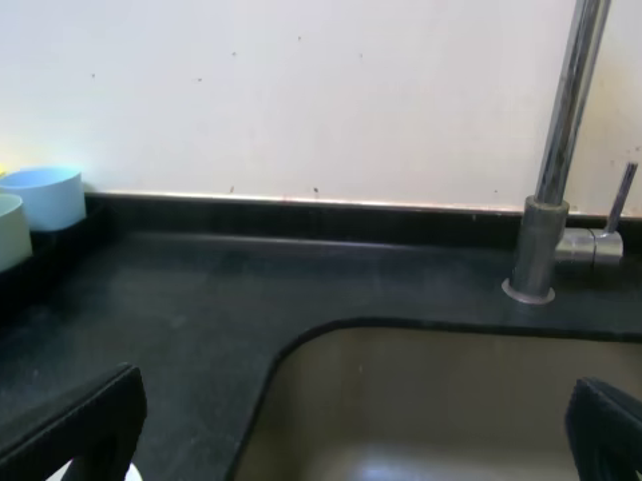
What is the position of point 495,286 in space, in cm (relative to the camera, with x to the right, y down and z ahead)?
(16.7, 4.4, 40.4)

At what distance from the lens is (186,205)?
20.37 inches

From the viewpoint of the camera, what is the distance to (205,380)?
321 millimetres

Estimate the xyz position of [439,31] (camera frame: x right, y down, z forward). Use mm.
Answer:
(114, -200, 410)

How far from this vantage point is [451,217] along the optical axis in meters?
0.469

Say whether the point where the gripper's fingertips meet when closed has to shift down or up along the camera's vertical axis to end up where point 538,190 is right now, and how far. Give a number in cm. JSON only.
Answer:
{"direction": "up", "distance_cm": 7.5}

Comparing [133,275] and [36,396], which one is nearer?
[36,396]

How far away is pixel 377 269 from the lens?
0.445 m

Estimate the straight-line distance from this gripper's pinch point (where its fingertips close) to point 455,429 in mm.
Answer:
216

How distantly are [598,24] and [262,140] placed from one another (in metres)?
0.327

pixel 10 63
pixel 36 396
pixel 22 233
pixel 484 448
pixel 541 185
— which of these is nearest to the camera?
pixel 484 448

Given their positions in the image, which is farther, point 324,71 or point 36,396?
point 324,71

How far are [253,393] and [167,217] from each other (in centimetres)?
28.9

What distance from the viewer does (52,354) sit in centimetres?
35.4

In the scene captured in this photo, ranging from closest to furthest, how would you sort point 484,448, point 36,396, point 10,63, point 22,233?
point 484,448 → point 36,396 → point 22,233 → point 10,63

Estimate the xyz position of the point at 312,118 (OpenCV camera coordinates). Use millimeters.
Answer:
(-8, -130, 468)

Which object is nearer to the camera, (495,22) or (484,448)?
(484,448)

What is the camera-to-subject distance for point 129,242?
1.704ft

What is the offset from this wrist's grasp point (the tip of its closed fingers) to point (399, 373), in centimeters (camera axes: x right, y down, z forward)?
(5.0, 6.9, 22.5)

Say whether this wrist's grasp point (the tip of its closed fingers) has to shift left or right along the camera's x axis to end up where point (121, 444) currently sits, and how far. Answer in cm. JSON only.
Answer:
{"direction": "left", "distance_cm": 4.9}

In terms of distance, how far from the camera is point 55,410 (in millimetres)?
78

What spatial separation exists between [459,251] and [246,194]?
250 mm

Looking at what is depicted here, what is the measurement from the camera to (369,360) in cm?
33.8

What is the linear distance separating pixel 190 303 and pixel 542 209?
32.1cm

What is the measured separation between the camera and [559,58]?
1.313ft

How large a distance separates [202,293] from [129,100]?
0.769ft

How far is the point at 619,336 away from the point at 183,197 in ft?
1.513
